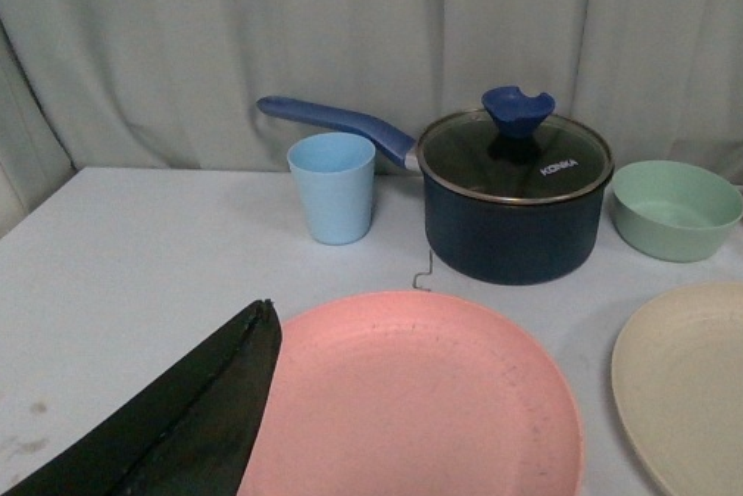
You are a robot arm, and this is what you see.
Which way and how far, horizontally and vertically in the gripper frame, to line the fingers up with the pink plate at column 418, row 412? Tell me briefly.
It's 3.1cm left and 25.4cm down in the gripper's frame.
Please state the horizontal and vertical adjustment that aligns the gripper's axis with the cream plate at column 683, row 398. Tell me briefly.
The gripper should go 14.8cm right and 25.6cm down.
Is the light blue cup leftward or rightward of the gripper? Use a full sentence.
To grasp the light blue cup, the jaws have to slide left.
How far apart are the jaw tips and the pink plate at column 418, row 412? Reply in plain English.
Distance from the fingertips to the pink plate at column 418, row 412: 31.3cm.
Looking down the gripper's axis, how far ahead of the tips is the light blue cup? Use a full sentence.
Only counting the approach direction, the light blue cup is forward of the fingertip plane by 36.0cm.
